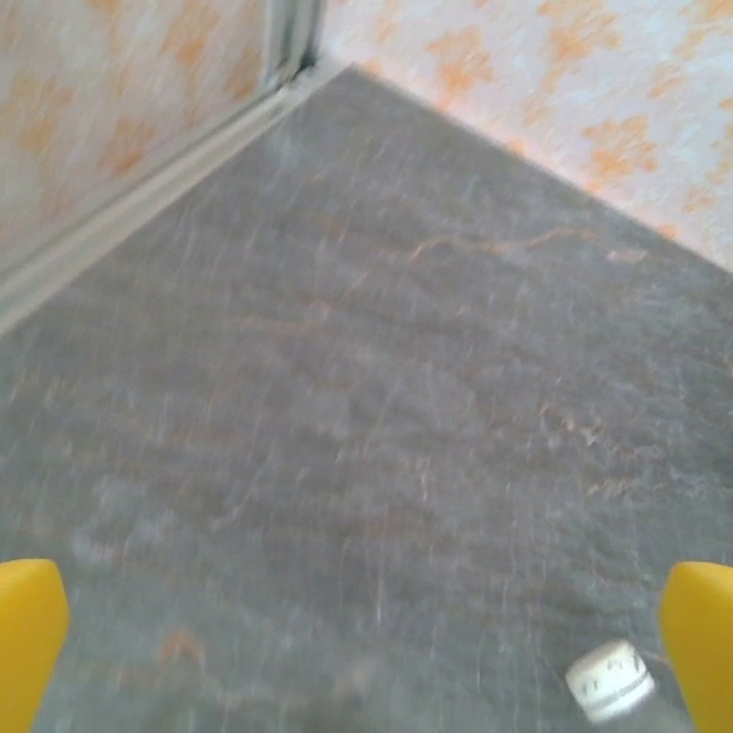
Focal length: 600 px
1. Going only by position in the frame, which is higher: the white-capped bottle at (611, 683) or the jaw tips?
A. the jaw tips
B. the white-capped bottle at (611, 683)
A
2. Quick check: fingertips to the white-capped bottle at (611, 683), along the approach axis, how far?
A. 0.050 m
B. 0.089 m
B
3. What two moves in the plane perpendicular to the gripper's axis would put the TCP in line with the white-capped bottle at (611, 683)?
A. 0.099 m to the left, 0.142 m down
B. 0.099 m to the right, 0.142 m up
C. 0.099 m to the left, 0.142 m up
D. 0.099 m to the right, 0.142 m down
D
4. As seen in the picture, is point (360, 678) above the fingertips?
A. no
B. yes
A
